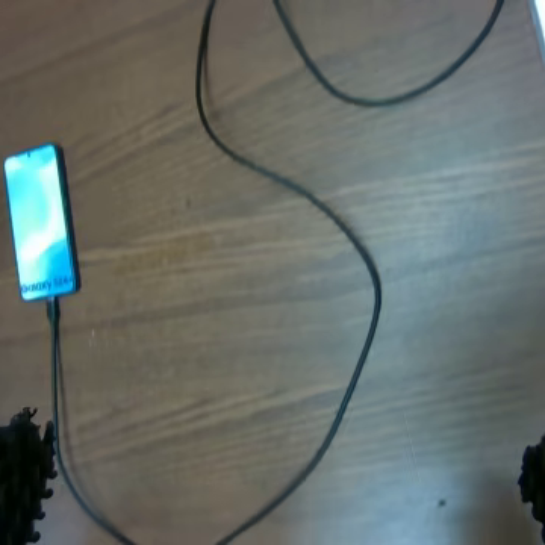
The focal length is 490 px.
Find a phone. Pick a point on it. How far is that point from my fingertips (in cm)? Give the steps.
Where the fingertips would meet: at (300, 450), depth ≈ 9.5 cm
Phone: at (35, 171), depth ≈ 51.5 cm
Ahead = object depth - fingertip depth = 51.5 - 9.5 = 42.0 cm
Right of the fingertips ≈ -28.0 cm
Down from the fingertips ≈ -13.8 cm
Distance = √(ahead² + right² + down²) = √(42.0² + (-28.0)² + (-13.8)²) = 52.3 cm
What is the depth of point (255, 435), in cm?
45.0
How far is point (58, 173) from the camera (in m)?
0.508
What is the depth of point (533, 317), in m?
0.378
